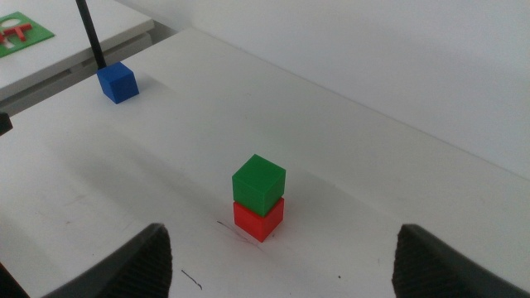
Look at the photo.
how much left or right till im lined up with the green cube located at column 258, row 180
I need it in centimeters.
1.3 centimeters to the left

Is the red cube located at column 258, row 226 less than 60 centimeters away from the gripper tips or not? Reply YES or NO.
YES

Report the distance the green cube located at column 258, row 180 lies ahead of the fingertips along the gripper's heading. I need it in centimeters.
31.1 centimeters

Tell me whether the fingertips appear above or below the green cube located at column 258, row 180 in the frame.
below

